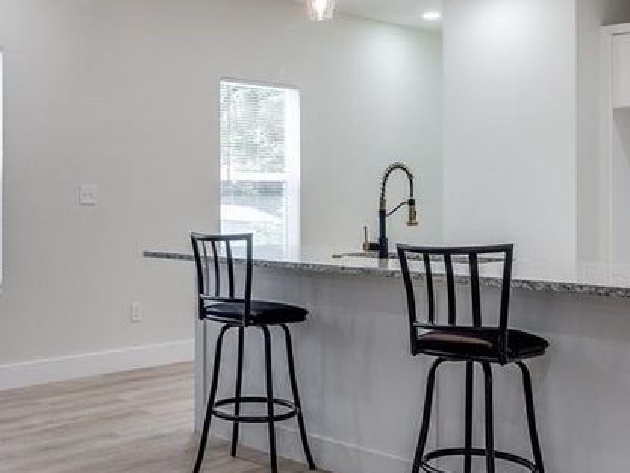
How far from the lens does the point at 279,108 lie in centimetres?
700

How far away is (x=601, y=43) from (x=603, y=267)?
3709 mm

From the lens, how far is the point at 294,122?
708cm

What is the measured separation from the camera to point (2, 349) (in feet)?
16.8

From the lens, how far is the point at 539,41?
255 inches

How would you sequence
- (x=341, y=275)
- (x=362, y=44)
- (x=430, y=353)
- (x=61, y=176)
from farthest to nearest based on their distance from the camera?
(x=362, y=44) → (x=61, y=176) → (x=341, y=275) → (x=430, y=353)

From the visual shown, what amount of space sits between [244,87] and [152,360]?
222cm

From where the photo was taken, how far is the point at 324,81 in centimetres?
727

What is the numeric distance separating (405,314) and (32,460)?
69.8 inches

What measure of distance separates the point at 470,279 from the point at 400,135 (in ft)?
17.1

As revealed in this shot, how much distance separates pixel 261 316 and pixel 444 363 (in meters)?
0.74

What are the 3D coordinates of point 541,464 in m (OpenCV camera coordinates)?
(0.73, 0.75, 3.01)

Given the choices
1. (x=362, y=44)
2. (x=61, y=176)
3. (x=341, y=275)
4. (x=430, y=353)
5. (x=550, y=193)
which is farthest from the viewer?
(x=362, y=44)

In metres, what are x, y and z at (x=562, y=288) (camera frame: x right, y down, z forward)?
(0.75, 0.16, 2.79)

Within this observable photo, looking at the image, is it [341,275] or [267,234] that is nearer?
[341,275]

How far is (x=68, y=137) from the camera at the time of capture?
5.42 m

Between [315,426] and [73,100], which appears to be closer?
[315,426]

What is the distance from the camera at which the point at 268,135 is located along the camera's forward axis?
6898 millimetres

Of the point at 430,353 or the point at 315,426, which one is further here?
the point at 315,426

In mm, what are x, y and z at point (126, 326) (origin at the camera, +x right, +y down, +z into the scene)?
(-1290, 617, 5829)

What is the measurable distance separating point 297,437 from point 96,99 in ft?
9.19

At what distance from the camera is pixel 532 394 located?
3100 mm

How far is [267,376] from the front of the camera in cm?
373
